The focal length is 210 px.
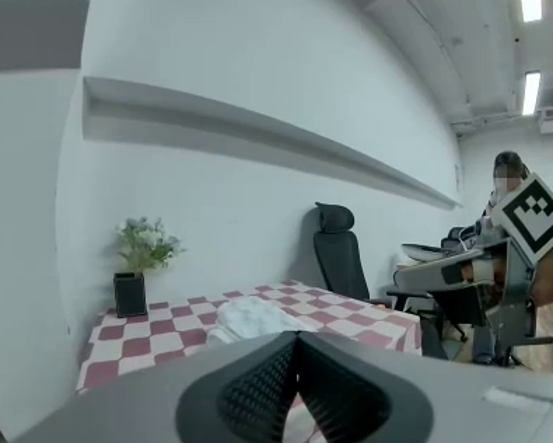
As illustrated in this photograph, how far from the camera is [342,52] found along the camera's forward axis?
118.6 centimetres

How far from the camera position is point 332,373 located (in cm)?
7.0

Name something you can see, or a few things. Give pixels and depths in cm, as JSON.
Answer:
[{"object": "towel", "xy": [254, 317], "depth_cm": 41.2}]

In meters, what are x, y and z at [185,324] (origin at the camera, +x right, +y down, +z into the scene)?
(-0.254, 0.282, 0.527)

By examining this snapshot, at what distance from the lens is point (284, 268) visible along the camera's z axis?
1056 mm

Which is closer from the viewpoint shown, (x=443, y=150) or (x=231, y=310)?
(x=231, y=310)

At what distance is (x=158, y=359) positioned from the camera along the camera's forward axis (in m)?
0.36

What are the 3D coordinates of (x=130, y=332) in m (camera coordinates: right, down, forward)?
(-0.376, 0.280, 0.446)

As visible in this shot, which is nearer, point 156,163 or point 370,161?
point 156,163

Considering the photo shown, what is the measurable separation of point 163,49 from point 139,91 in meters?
0.17

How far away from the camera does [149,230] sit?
2.097 ft

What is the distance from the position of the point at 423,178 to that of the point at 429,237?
0.98 metres

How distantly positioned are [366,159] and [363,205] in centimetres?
34.5

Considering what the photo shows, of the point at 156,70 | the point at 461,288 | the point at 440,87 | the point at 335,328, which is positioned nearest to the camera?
the point at 461,288

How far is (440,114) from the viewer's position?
2.76 m

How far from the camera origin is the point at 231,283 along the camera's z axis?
2.924 ft

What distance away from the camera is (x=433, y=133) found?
91.71 inches

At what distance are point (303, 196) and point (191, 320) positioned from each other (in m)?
0.82
